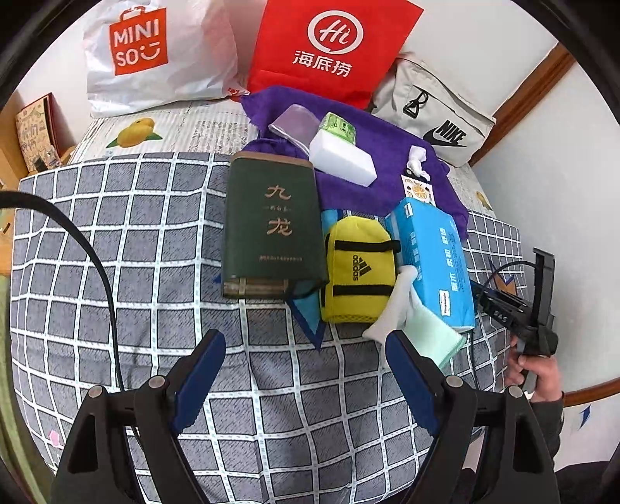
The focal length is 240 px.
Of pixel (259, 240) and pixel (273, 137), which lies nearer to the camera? Pixel (259, 240)
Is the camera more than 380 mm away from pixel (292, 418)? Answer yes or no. No
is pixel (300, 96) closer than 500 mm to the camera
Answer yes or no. Yes
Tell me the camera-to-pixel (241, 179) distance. Around 180 mm
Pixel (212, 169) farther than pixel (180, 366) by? Around 154 mm
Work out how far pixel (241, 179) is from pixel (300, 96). Around 251 mm
